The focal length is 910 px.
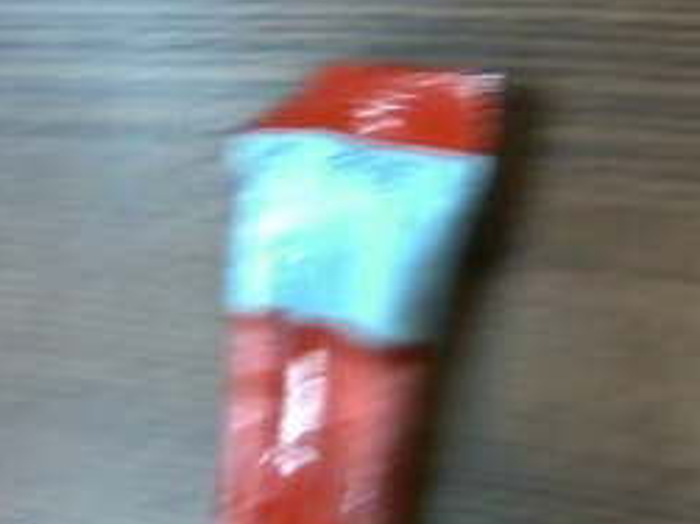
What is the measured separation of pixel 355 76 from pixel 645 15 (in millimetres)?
38

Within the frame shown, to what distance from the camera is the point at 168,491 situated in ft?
0.488

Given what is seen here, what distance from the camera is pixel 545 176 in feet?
0.385

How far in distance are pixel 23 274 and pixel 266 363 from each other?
0.157ft

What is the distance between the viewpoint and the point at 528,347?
123 mm

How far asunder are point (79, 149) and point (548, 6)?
0.240 feet

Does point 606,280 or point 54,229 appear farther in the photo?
point 54,229

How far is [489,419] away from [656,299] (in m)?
0.029

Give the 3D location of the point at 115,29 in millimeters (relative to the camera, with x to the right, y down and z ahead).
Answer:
(-34, -34, 135)

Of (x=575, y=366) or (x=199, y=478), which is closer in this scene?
(x=575, y=366)

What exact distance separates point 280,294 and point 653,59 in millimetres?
57

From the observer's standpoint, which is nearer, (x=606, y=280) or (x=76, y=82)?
(x=606, y=280)

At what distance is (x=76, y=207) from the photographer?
5.64 inches

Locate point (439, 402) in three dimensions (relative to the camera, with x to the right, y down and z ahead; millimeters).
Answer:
(13, 20, 129)

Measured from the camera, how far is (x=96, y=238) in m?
0.143

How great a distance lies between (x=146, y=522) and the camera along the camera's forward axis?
5.97 inches

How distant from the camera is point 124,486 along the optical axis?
0.498ft

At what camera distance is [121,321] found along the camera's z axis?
14.5 cm

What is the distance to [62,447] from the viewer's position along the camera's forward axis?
0.154 metres

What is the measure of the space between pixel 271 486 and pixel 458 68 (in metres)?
0.064

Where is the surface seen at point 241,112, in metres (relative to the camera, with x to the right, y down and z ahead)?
(-0.015, -0.021, 0.131)
